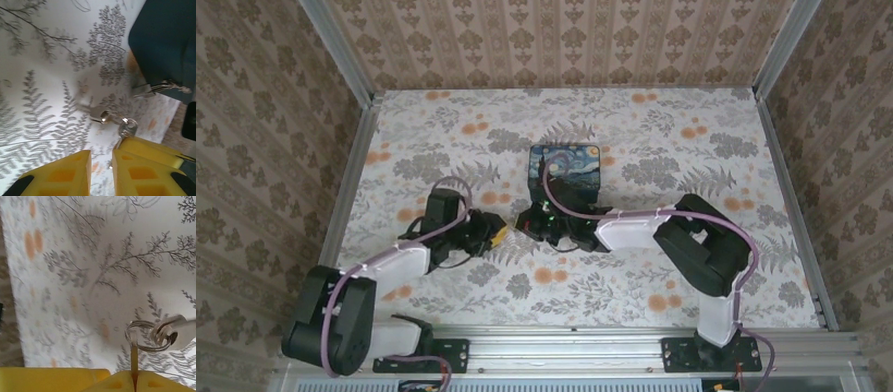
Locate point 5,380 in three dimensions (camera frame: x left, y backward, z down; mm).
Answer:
(34, -100, 31)

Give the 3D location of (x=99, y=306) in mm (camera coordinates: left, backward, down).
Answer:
(-2, -219, 10)

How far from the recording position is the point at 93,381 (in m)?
0.11

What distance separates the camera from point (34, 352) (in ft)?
1.46

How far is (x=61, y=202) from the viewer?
246 millimetres

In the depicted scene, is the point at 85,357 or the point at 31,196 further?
the point at 31,196

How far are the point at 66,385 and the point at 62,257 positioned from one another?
18.0 cm

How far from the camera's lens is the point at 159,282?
0.15 meters

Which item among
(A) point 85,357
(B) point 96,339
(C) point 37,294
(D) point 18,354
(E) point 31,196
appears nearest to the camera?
(B) point 96,339

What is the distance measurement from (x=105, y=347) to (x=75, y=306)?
60mm

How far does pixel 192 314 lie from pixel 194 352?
0.02 metres

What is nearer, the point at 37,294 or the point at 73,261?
the point at 73,261

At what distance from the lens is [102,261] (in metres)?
0.20

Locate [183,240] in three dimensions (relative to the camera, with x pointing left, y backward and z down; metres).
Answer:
(-0.044, -0.127, -0.027)

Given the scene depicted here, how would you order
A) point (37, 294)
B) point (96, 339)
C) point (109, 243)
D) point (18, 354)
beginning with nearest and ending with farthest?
point (109, 243) → point (96, 339) → point (37, 294) → point (18, 354)

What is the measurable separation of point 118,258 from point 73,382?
9.9 centimetres

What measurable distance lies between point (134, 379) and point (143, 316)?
8.9 cm

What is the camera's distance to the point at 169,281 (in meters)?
0.14

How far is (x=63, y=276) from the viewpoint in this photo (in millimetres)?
273

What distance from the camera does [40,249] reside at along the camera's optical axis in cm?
32.2

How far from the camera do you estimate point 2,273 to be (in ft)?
1.84

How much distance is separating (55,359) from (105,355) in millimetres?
144
